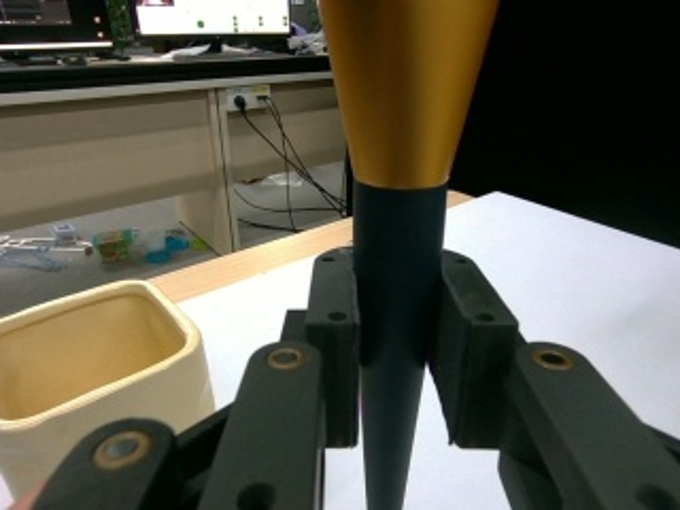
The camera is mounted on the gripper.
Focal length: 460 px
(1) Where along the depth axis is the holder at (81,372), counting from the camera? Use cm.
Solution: 24 cm
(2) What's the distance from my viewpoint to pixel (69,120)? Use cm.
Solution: 133 cm
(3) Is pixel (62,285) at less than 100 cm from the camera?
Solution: no
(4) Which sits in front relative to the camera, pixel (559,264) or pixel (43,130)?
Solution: pixel (559,264)
